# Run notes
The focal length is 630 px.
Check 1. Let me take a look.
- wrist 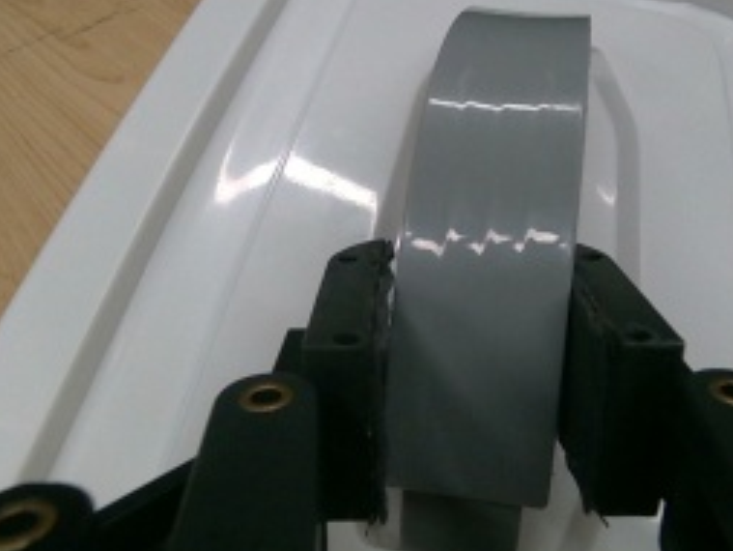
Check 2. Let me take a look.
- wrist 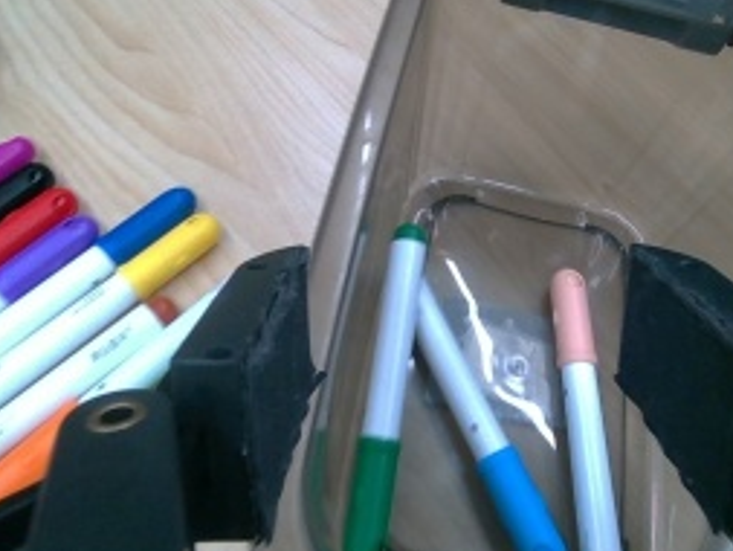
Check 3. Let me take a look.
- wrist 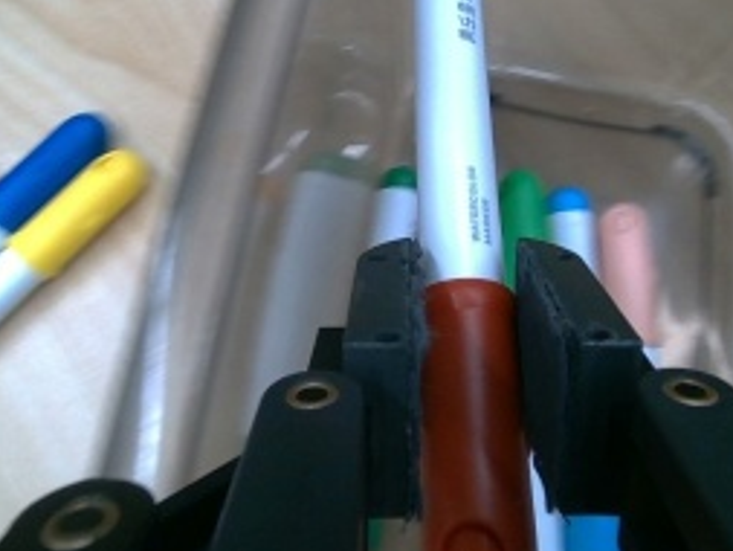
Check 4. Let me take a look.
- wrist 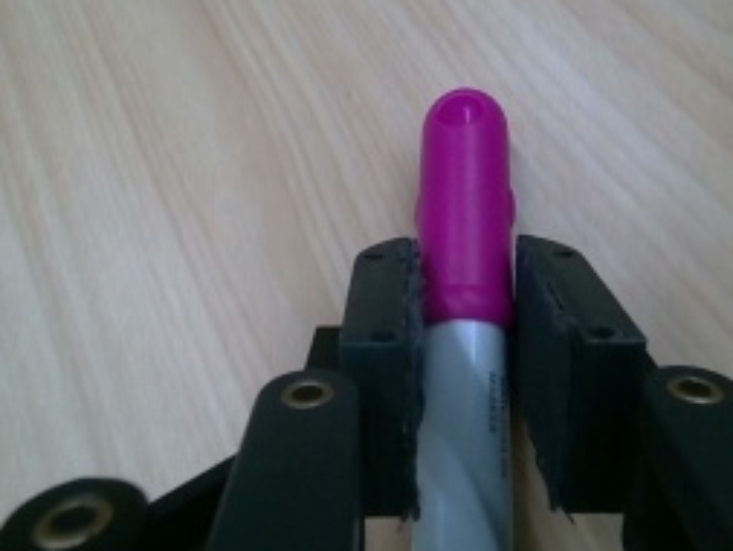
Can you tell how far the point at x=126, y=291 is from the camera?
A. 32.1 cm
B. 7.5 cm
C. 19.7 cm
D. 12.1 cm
D
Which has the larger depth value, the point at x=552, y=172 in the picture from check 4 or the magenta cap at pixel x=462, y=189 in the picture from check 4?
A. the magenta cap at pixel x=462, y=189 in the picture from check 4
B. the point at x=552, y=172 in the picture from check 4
B
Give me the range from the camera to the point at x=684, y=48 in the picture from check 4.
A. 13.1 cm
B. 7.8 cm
A
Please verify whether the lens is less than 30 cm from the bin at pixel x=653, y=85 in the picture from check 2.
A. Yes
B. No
A
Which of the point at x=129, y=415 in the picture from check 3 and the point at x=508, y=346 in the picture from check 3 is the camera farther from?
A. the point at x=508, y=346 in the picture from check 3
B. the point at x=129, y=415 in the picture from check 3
B
